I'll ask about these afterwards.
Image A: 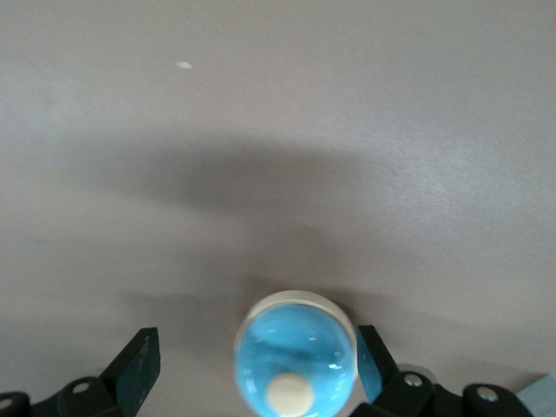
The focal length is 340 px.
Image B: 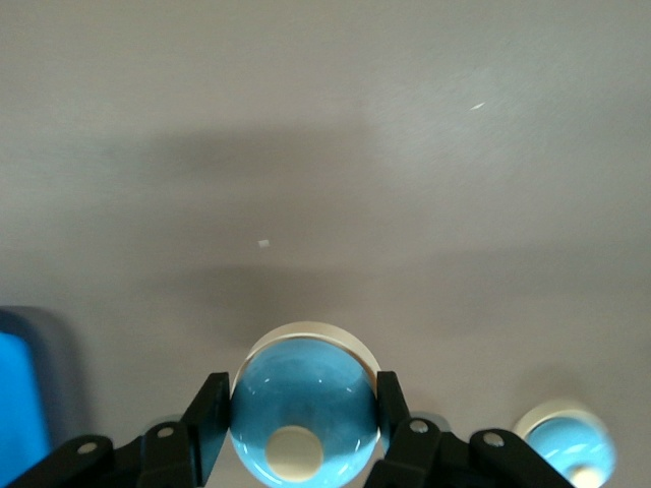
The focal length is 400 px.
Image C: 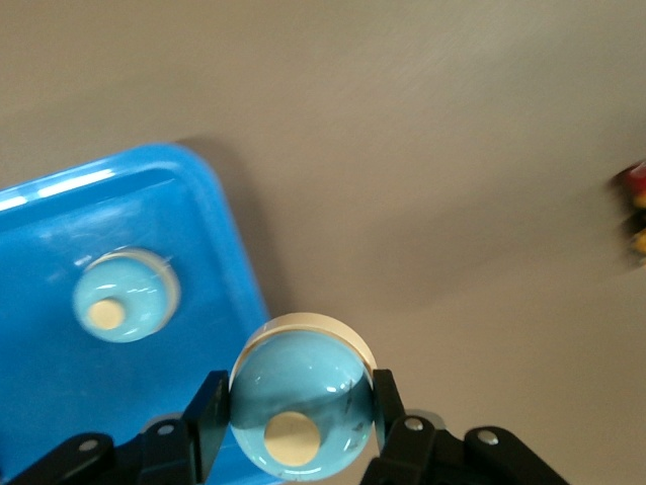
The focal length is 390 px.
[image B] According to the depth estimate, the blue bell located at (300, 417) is five inches from the camera.
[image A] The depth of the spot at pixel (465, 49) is six inches.
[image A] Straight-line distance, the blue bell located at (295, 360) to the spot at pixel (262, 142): four inches.
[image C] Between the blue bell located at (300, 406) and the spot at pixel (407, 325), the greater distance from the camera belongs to the spot at pixel (407, 325).
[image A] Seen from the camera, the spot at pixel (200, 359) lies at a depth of eight inches.
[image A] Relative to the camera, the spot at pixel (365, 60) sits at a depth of six inches.
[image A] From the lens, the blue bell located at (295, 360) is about six inches away.
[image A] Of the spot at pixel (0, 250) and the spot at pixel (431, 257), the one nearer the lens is the spot at pixel (431, 257).
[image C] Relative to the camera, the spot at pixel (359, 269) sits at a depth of twelve inches.
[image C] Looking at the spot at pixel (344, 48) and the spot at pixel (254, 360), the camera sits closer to the spot at pixel (254, 360).
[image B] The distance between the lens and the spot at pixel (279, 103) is ten inches.
